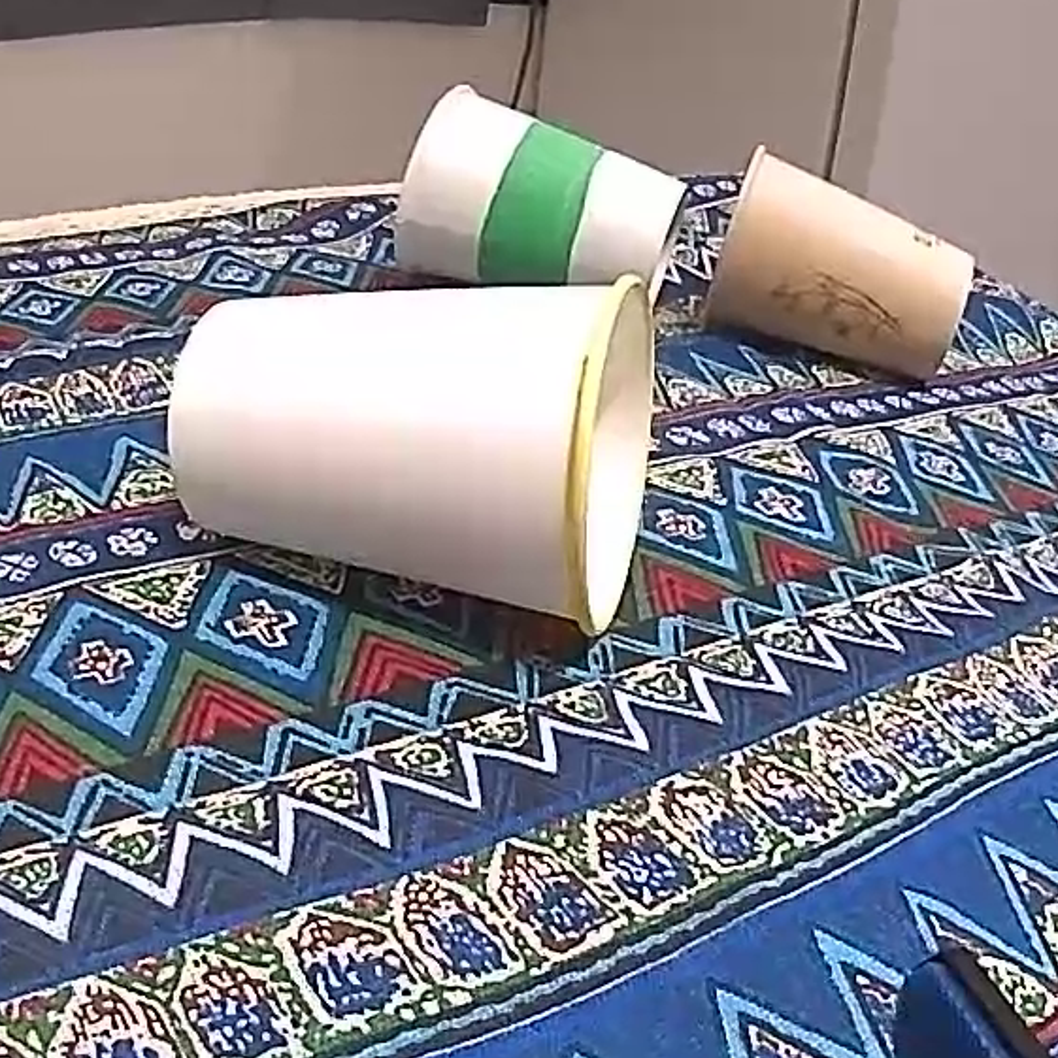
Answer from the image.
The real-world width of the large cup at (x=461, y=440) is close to 5.7 centimeters.
